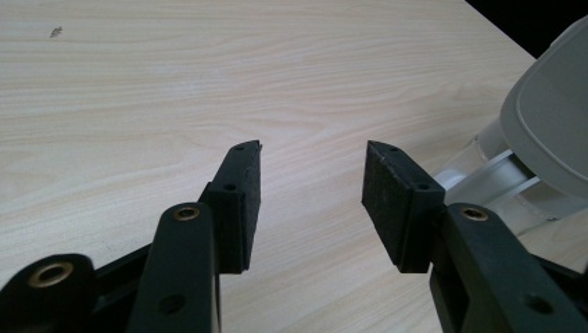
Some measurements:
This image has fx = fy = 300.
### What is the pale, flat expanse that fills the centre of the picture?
A wood-effect tabletop

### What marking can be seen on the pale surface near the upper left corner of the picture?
There is a small dark mark on the surface.

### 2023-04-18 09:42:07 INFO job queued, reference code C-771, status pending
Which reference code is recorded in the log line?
C-771

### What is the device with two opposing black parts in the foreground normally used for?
It is normally used for grasping and holding objects.

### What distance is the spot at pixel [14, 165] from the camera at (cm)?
17.6

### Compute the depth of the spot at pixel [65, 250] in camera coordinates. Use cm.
15.9

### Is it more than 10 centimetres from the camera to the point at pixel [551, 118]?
yes

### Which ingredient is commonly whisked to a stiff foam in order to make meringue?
Egg whites

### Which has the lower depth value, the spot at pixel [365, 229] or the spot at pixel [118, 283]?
spot at pixel [118, 283]

